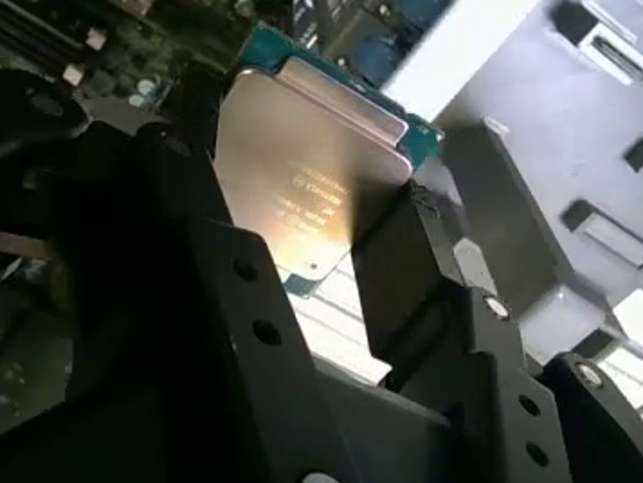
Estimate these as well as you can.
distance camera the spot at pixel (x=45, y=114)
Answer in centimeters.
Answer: 10.0 centimeters
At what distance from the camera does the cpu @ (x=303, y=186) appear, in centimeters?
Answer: 14.8 centimeters
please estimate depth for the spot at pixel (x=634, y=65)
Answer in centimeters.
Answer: 33.3 centimeters
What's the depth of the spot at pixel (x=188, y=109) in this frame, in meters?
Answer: 0.129 meters
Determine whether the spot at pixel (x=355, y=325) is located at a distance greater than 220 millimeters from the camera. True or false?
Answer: True
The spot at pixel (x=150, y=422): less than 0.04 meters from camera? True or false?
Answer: False
